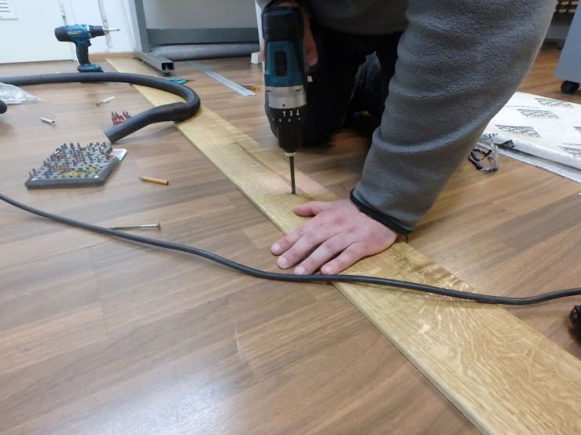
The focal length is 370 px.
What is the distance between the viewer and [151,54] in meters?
2.31

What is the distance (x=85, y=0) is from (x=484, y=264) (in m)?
2.95

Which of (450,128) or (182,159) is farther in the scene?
(182,159)

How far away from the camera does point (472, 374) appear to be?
425 mm

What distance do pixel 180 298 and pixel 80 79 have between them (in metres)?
1.65

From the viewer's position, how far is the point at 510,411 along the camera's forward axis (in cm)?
39

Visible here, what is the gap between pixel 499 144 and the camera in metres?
1.11

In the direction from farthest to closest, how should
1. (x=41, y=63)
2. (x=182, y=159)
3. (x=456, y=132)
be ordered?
(x=41, y=63) → (x=182, y=159) → (x=456, y=132)

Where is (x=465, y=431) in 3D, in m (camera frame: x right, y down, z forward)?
(0.18, 0.22, 0.38)

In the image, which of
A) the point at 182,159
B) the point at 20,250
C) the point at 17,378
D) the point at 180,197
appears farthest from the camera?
the point at 182,159

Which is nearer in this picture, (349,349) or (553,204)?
(349,349)

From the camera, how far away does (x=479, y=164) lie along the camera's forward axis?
979 millimetres

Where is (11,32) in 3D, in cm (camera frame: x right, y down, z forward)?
(-179, -119, 239)

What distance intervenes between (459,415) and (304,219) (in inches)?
16.2

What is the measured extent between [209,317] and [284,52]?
0.47 meters

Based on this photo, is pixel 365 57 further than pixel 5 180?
Yes

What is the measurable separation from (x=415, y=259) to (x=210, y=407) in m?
0.39

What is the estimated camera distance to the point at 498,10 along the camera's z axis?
0.44m

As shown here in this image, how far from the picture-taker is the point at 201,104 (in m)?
1.47

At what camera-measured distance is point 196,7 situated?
2855 mm

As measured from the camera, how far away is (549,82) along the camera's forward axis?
6.55ft

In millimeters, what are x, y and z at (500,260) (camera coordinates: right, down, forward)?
(351, 72, 623)

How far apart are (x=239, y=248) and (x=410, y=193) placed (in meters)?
0.30
